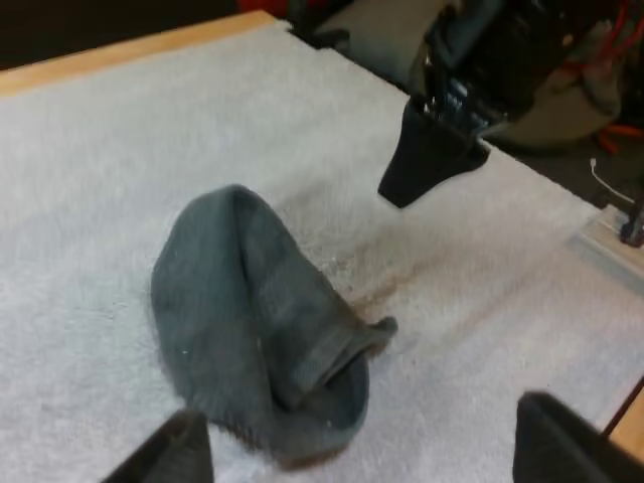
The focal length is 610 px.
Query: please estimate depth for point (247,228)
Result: 41 cm
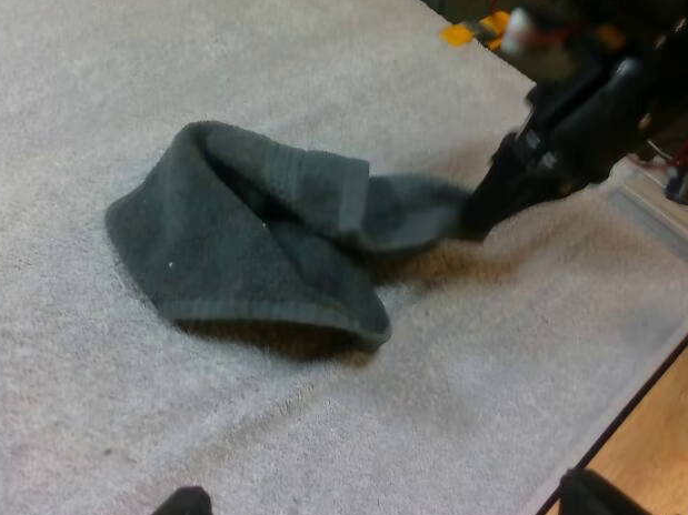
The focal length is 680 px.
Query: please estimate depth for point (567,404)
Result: 46 cm
